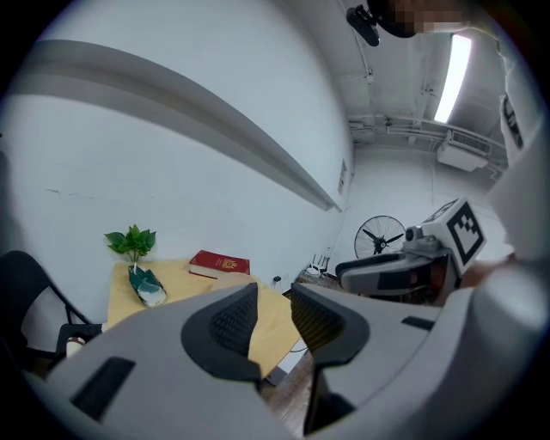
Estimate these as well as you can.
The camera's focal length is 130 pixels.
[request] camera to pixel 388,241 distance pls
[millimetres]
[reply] 1494 mm.
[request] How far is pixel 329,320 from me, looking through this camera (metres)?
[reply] 0.064 m.
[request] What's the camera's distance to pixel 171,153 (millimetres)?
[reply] 446 mm.
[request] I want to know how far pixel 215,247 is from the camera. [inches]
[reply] 28.8 in.
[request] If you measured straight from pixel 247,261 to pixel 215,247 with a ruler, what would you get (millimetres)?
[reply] 217 mm.
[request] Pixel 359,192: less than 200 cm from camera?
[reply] No.
